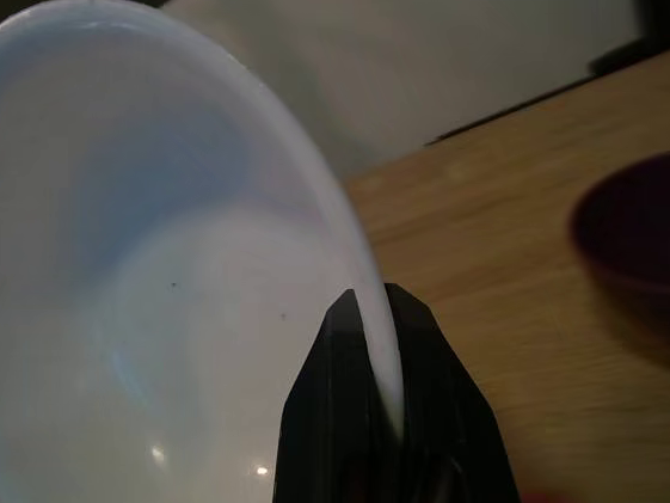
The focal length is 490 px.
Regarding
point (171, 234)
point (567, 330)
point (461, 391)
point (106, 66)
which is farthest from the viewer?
point (567, 330)

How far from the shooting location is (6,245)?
134 millimetres

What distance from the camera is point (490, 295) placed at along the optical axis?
0.342 metres

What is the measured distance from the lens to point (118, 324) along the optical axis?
14.8 cm

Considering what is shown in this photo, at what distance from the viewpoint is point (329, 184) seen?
7.1 cm

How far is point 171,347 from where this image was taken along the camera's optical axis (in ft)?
0.473

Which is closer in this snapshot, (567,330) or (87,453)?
(87,453)

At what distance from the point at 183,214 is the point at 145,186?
1.3 cm

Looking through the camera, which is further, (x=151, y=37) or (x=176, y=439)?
(x=176, y=439)

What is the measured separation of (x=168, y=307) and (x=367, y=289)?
0.090 m

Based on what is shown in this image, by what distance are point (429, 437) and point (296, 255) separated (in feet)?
0.198

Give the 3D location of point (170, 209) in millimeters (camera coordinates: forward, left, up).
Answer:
(135, 47, 12)

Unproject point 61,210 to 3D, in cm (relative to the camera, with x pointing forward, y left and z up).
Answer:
(13.6, 7.9, 1.2)

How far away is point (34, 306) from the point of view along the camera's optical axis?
0.142 m

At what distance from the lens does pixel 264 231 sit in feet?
0.395

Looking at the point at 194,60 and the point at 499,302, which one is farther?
the point at 499,302

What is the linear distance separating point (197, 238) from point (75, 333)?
0.052 meters

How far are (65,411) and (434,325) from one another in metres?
0.121

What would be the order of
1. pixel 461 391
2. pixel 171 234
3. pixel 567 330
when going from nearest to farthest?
1. pixel 461 391
2. pixel 171 234
3. pixel 567 330

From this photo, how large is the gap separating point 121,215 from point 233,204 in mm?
41

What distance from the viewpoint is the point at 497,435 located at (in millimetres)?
66

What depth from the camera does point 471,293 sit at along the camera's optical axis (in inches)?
13.92

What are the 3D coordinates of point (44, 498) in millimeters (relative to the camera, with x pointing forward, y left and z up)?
(135, 82, -70)
